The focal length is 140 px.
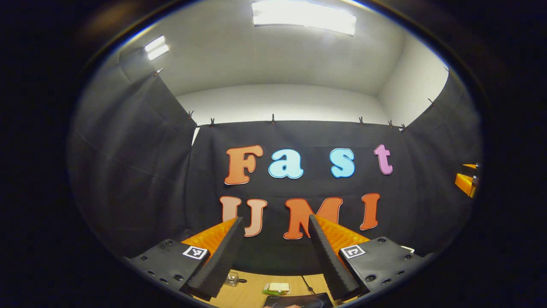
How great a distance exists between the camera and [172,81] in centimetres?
196.5

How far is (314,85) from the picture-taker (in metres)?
2.33

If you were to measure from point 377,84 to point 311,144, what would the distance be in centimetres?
256.4

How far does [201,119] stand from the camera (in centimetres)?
206.0

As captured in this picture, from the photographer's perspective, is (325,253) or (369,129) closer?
(325,253)

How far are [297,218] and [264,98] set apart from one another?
2186mm

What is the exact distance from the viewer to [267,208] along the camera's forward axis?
73.5cm

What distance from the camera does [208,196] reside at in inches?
31.03

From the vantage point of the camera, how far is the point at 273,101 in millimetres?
2151

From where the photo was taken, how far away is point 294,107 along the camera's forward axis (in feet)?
6.70

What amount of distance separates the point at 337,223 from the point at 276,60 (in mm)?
2662

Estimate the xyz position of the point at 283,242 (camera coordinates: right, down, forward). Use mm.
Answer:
(62, 562, 633)

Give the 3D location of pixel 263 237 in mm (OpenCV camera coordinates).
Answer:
(-56, 538, 658)

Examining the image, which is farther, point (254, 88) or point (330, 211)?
point (254, 88)

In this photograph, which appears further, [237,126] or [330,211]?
[237,126]

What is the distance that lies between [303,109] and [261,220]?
1.88 metres

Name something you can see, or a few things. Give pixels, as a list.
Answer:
- worktop [252,288]

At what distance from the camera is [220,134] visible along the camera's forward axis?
3.371 feet
